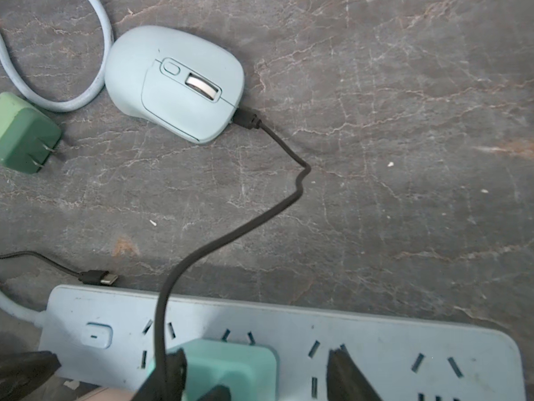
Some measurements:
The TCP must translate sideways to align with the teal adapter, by 0.1cm to the left.
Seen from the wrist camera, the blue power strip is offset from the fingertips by 5.7cm to the right.
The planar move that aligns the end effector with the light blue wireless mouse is 4.9cm to the left and 6.4cm up.
